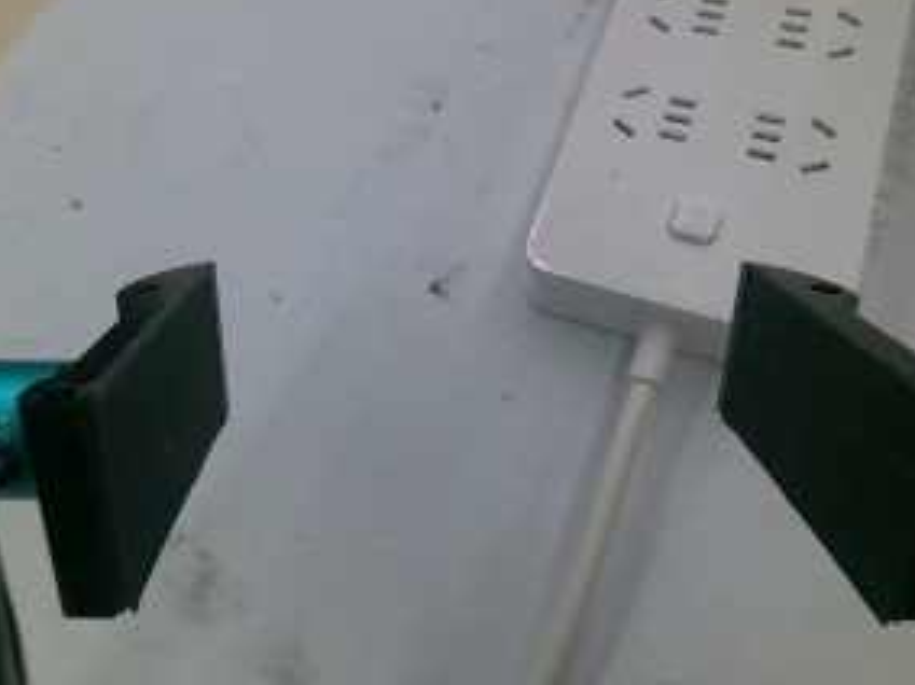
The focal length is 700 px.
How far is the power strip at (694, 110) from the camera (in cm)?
19.7
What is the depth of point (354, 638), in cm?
19.7
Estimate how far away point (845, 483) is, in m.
0.082
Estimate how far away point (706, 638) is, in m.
0.181
